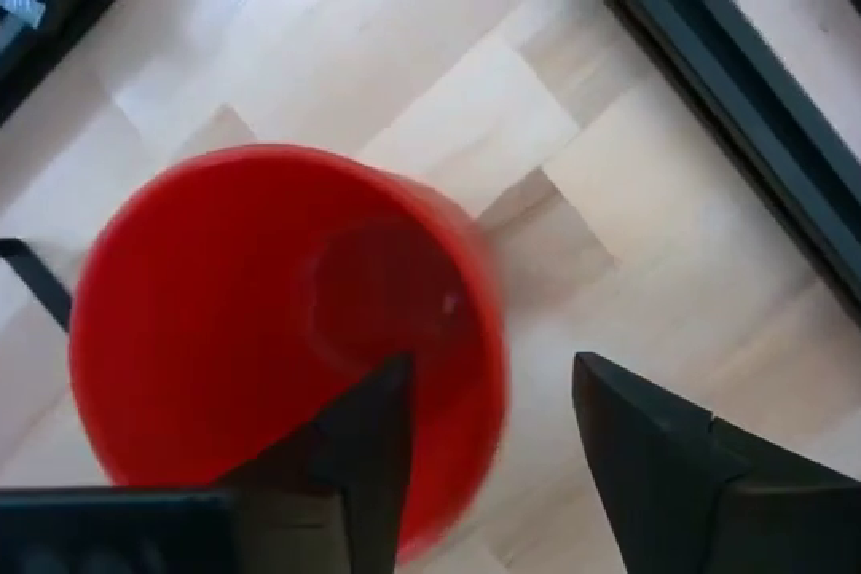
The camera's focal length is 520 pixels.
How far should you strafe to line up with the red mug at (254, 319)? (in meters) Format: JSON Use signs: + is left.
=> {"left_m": 0.075}
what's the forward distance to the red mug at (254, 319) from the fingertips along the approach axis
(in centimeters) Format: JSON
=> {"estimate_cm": 5.4}
